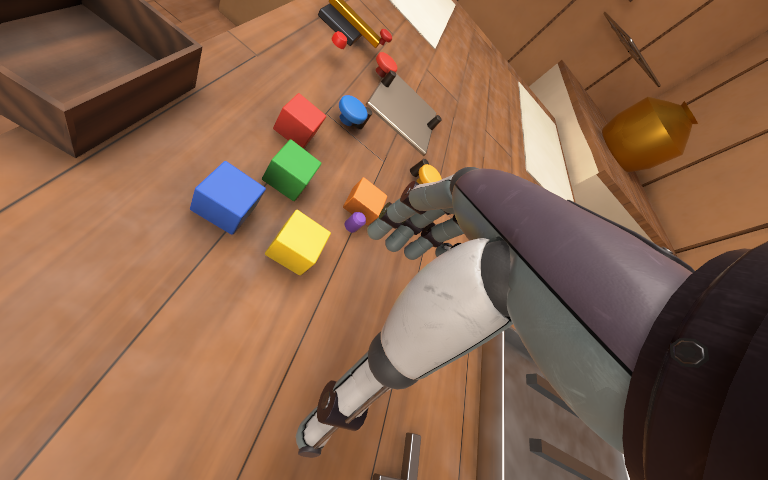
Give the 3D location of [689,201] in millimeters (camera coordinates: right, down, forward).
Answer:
(1494, -188, 1428)

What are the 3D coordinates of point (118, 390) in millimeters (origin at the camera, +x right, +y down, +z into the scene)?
(-186, 106, 205)

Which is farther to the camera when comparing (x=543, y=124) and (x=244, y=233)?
(x=543, y=124)

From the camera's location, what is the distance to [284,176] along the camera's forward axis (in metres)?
0.327

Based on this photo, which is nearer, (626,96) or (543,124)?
(543,124)

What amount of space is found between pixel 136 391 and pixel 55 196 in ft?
0.536

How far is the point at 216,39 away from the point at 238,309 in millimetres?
362

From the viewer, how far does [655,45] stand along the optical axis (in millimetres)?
1775

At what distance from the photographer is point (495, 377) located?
0.403 meters

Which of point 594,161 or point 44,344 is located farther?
point 594,161

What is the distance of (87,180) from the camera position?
0.243 m

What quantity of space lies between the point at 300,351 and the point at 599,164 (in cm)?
132.4

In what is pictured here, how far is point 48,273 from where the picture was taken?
20.8 centimetres

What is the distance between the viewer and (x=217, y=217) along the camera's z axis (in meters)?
0.278

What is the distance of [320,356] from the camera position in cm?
29.9

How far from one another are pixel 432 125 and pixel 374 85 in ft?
0.481

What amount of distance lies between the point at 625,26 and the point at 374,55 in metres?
2.038

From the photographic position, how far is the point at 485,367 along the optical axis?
425 millimetres

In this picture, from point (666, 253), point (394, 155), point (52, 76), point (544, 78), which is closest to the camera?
point (666, 253)

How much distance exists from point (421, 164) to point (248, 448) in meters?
0.448

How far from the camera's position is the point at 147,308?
0.233 metres

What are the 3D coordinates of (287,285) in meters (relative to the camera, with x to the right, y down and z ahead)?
(-0.102, 0.048, 0.309)

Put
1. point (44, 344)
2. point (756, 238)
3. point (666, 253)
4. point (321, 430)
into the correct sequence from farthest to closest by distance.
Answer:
point (756, 238), point (44, 344), point (321, 430), point (666, 253)
